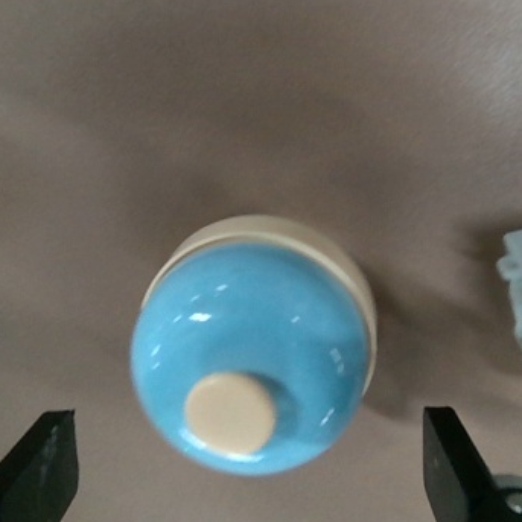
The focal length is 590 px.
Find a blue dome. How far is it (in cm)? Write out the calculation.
Pixel: (256, 309)
Endpoints: (137, 321), (360, 395)
Apparent span = sqrt((360 - 137)^2 + (395 - 321)^2) = 235 px
Actual span ≈ 5.2 cm
Depth = focal length * actual span / apparent span = 590 * 5.2 / 235 = 13.1 cm
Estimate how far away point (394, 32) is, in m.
0.134
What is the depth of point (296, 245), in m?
0.142
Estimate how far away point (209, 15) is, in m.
0.138
